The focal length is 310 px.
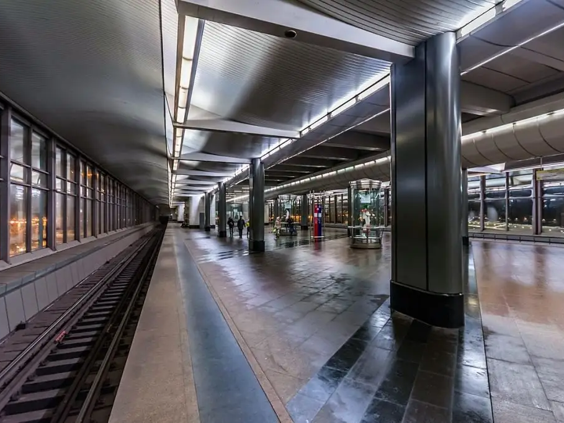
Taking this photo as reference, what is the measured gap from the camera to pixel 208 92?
713cm

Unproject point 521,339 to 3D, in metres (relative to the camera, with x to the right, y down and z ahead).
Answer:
(2.93, 1.57, 3.67)

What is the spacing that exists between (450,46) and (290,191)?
73.7ft

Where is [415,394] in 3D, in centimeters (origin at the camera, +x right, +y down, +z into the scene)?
(114, 156, 258)

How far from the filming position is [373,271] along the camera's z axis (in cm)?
827

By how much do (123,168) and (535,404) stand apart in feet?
56.8

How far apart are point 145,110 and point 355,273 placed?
6498mm

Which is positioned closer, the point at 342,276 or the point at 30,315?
the point at 30,315

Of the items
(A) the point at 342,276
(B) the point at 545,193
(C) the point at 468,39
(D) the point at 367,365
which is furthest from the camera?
(B) the point at 545,193

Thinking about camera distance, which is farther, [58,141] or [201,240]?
[201,240]

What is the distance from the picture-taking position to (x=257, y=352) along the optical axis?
3.48m

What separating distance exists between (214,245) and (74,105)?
11.3 meters

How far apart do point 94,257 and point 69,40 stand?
345 inches

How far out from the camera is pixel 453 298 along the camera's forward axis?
4086 mm

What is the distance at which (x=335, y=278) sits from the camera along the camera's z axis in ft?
24.4

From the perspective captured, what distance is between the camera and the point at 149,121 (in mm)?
7845

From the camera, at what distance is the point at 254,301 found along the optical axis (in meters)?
5.59

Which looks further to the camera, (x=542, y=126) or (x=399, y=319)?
(x=542, y=126)

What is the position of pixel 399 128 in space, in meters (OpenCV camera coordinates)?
(1.88, -1.32, 4.85)

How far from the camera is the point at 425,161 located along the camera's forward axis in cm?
435

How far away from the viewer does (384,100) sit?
641 cm

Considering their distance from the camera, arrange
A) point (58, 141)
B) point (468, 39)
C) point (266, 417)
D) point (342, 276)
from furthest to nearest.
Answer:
point (58, 141) → point (342, 276) → point (468, 39) → point (266, 417)

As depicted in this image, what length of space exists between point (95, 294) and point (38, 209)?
3041 mm
